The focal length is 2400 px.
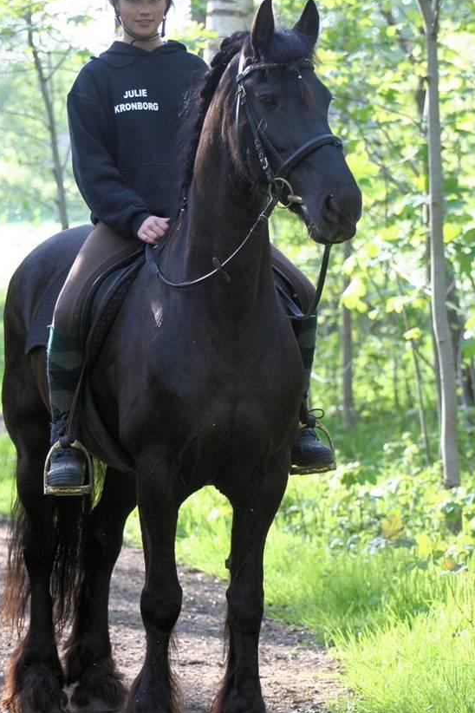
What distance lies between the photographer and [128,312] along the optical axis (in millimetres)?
9349

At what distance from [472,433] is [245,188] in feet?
44.2

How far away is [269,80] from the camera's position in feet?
25.6

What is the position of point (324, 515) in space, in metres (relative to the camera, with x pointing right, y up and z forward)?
(0.60, -1.10, 16.53)

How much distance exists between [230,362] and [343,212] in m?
1.44

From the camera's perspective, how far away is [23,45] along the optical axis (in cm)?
2397

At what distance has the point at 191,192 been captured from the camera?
8.86 metres

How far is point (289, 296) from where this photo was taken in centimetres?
983

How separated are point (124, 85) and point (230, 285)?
1634 millimetres

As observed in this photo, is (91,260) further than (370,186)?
No

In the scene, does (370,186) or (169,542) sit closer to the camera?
(169,542)

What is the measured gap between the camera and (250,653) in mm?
9065

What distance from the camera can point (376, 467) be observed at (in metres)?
19.5

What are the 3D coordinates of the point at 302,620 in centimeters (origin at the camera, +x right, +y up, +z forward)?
(34, -140, 1269)

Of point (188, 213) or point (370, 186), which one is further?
point (370, 186)

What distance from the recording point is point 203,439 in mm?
8490

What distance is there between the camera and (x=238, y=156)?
320 inches

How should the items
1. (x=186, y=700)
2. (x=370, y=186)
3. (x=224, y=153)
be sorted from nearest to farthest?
(x=224, y=153), (x=186, y=700), (x=370, y=186)

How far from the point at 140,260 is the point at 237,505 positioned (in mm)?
1201

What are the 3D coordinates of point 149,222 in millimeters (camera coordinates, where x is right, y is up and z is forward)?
(-342, 520, 9305)

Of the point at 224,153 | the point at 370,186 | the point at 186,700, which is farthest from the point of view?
the point at 370,186

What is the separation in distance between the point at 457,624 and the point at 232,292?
226 centimetres

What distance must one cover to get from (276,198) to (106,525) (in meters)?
3.83
